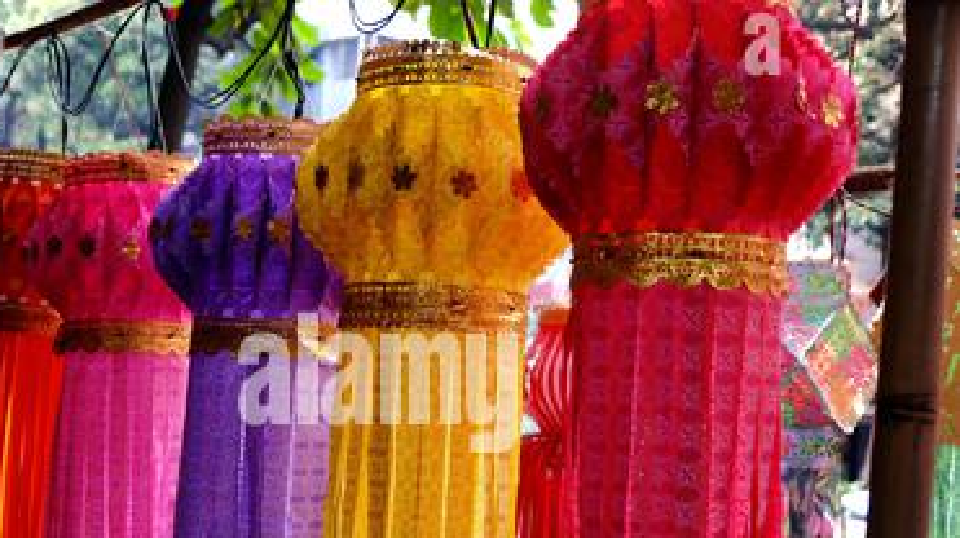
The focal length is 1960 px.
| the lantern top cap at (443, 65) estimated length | 0.17 metres |
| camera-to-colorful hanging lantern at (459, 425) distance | 2.02 metres |
